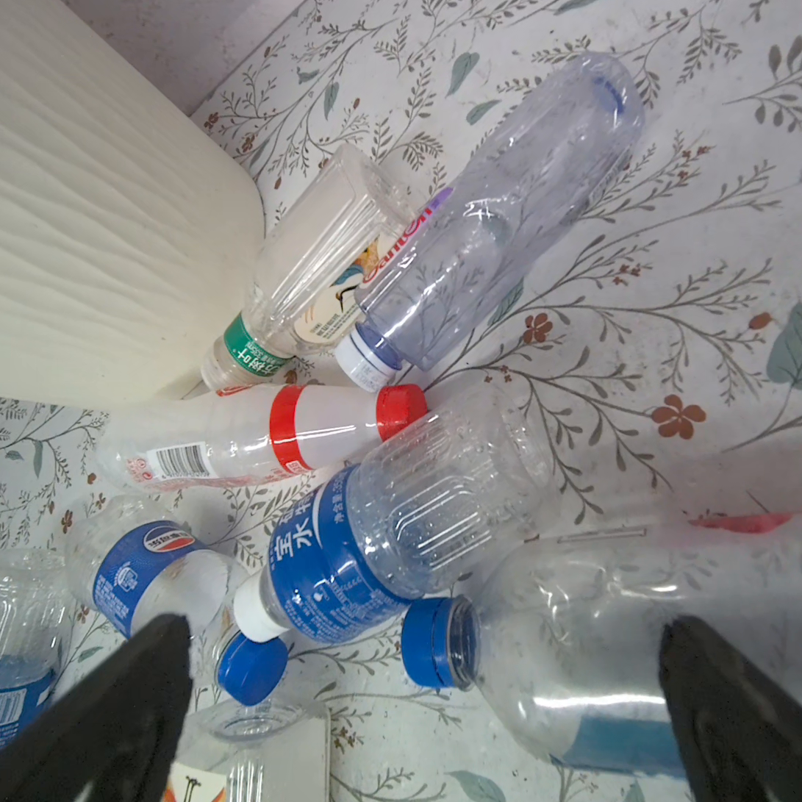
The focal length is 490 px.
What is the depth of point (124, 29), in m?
0.469
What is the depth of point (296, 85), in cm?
41.7
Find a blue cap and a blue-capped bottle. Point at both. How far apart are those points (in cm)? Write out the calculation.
Blue cap: at (255, 661), depth ≈ 23.8 cm
Blue-capped bottle: at (549, 159), depth ≈ 21.7 cm
Offset in the image plane ≈ 25.9 cm
Depth offset = 23.8 - 21.7 = 2.1 cm
Total distance = √(offset in the image plane² + depth offset²) = √(25.9² + 2.1²) = 26.0 cm
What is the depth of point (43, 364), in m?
0.290
